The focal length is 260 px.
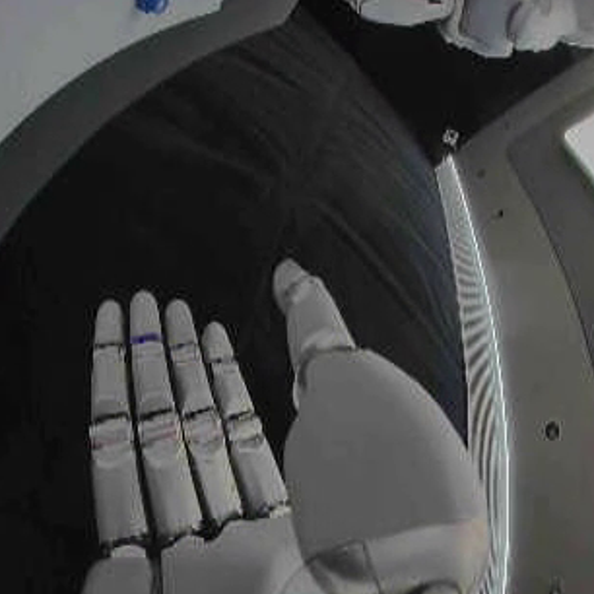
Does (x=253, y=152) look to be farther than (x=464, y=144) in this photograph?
No

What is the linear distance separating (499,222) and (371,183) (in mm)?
1329

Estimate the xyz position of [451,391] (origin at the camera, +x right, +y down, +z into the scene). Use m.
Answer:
(0.947, 0.423, 1.395)

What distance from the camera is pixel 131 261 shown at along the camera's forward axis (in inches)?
20.06

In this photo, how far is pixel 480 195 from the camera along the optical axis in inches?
86.58

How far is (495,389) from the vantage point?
141.8cm

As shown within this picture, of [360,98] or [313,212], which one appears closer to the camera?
[313,212]

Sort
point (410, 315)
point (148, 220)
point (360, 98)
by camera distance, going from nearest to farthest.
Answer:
point (148, 220), point (410, 315), point (360, 98)

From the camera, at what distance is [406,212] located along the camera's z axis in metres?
1.733

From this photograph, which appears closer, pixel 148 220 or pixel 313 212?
pixel 148 220

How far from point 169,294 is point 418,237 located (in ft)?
5.493

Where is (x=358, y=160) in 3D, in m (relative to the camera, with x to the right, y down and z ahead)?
(0.349, -0.646, 1.465)

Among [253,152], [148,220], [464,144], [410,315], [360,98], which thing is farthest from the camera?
[464,144]

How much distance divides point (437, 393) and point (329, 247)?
0.867 m

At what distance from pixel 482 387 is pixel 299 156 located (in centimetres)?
159.3

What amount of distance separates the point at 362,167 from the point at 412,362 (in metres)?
0.912

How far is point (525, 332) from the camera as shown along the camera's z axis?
135.4 centimetres

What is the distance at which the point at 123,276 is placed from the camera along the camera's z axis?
489 mm

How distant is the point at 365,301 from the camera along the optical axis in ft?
3.437

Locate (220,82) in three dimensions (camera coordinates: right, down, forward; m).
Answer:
(-0.290, -0.689, 0.914)

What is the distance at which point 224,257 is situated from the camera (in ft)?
2.187

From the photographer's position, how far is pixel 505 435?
1.239 m

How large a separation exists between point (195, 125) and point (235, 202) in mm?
267
